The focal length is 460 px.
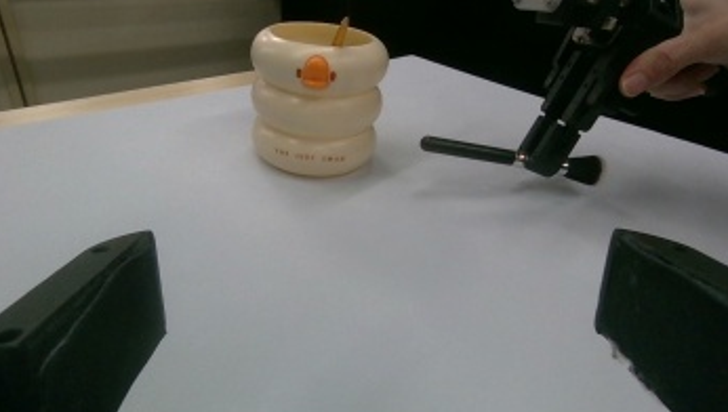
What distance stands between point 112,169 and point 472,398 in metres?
0.292

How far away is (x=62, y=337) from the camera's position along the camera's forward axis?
58mm

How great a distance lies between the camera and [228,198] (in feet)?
1.038

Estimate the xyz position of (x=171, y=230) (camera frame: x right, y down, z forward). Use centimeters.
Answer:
(-12.1, 1.5, 27.9)

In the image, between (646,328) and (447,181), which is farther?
(447,181)

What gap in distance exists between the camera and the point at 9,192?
0.953ft

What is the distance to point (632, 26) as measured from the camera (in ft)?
0.978

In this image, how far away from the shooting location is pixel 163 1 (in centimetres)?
150.3

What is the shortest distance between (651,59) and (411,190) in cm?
17.3

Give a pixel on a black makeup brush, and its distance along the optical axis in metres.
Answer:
(501, 154), 0.354 metres

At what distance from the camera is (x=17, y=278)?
0.227m

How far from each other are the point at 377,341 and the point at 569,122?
0.218 m

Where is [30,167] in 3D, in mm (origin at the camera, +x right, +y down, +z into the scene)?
(-245, -29, 318)

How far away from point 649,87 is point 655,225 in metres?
0.113

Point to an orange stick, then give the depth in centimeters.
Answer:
(341, 32), 30.3 centimeters

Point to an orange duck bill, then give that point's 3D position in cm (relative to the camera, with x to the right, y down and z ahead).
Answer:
[318, 70], at (-3.1, -9.0, 30.4)

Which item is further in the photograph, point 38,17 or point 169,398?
point 38,17

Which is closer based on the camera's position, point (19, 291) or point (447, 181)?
point (19, 291)

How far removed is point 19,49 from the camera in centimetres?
124.8

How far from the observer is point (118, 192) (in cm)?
30.6
